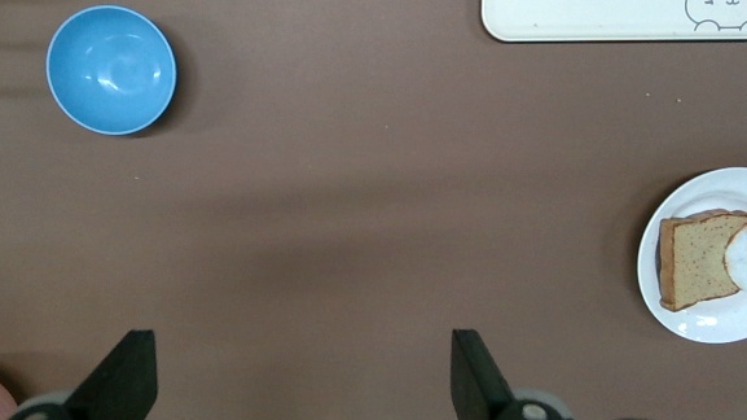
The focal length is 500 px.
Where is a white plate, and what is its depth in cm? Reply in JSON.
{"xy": [716, 320], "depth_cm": 63.1}
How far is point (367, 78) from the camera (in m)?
0.586
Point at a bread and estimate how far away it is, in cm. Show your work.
Location: (693, 243)
Opposite edges: (702, 213), (702, 300)
Size in the image = 300 - 213 = 87 px
Actual size ≈ 11.0 cm
Depth = focal length * actual size / size in the image = 500 * 11.0 / 87 = 63.2 cm
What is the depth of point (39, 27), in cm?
56.2
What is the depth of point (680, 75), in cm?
60.2
